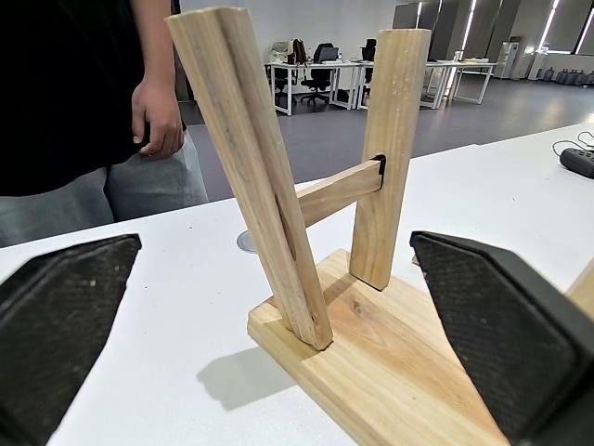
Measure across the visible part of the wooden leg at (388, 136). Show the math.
Actual size ≈ 20.5 cm
Endpoints: (366, 281), (405, 30)
Size in pixels = sqrt((405 - 366)^2 + (281 - 30)^2) = 254 px
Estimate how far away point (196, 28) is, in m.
0.108
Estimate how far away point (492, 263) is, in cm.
6.4
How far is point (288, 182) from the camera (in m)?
0.145
